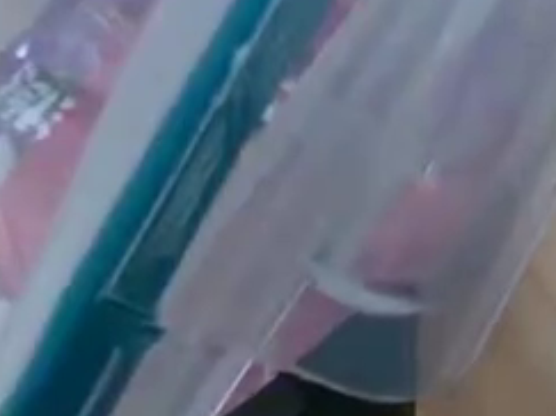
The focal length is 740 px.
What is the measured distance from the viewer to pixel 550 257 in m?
0.123

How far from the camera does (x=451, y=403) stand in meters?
0.126

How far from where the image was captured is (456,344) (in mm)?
125

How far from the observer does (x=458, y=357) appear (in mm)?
126
